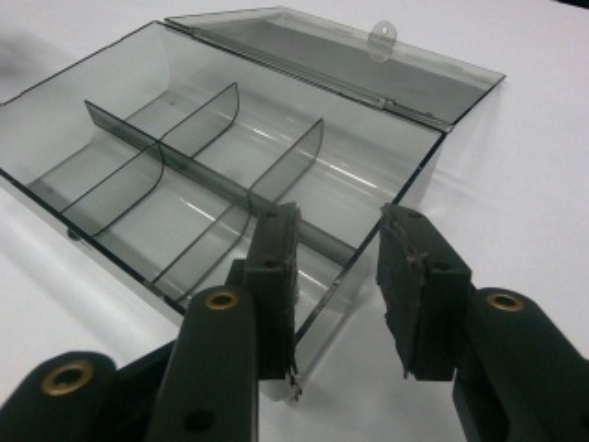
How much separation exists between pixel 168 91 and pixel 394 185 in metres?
0.16

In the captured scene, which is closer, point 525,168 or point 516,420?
point 516,420

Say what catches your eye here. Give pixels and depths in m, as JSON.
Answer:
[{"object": "box", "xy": [186, 185], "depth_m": 0.206}]

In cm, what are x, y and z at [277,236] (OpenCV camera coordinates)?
(-0.4, 0.3, 8.5)

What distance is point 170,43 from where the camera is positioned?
0.776ft

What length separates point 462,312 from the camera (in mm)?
71

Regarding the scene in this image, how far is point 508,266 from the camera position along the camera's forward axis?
6.96 inches

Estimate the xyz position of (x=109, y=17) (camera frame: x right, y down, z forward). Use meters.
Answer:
(-0.155, -0.171, 0.335)

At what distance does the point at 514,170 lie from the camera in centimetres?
21.2

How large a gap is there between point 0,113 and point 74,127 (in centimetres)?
3.8

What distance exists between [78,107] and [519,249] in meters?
0.24

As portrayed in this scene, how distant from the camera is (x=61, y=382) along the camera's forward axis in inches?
2.23

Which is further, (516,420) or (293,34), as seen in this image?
(293,34)

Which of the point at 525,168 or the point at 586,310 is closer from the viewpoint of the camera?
the point at 586,310

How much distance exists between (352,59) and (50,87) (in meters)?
0.19

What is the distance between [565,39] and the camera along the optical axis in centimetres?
29.0

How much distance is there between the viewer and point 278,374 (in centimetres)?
7.9

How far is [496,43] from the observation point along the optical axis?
29.1cm
